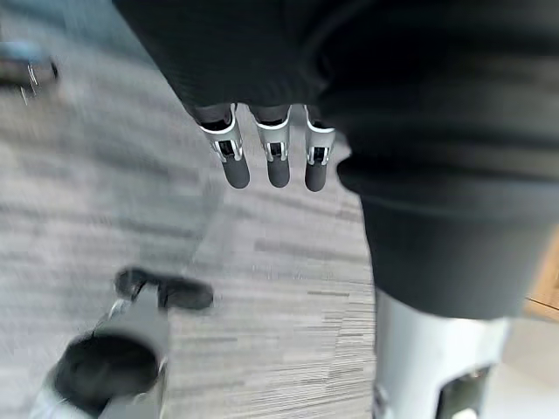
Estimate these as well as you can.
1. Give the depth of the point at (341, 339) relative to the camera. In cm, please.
84.1 centimeters
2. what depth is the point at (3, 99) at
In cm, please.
42.0 centimeters
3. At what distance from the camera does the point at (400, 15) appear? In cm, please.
4.7 centimeters
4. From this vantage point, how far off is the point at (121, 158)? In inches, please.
19.8 inches
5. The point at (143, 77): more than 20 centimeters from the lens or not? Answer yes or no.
yes
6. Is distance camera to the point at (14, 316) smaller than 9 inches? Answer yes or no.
no
